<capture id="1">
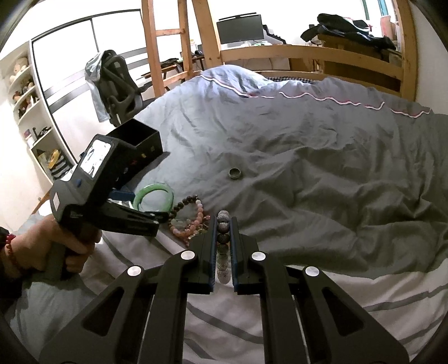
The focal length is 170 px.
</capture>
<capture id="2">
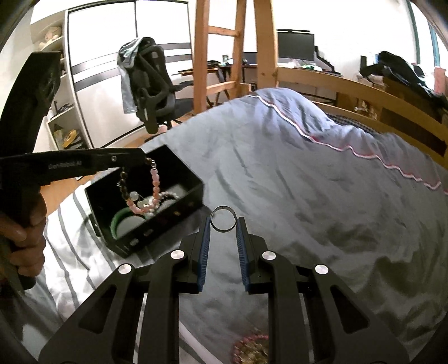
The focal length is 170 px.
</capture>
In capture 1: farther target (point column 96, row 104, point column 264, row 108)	Point column 96, row 104
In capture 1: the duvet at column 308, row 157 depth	25.4cm
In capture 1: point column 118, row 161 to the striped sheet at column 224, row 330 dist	20.9cm
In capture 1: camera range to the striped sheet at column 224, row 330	12.4cm
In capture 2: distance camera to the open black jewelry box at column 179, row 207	25.0cm
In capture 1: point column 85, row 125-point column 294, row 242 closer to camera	Point column 294, row 242
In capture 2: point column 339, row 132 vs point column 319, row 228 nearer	Point column 319, row 228
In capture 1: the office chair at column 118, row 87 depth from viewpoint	113.1cm
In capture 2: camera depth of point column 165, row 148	30.4cm
